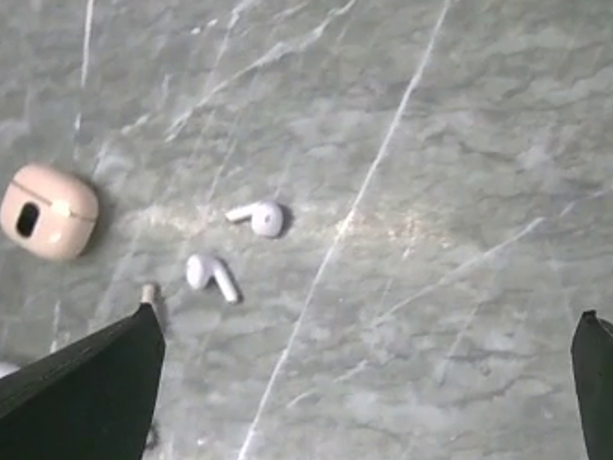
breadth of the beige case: 5.5 cm
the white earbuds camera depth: 35.5 cm
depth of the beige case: 37.4 cm
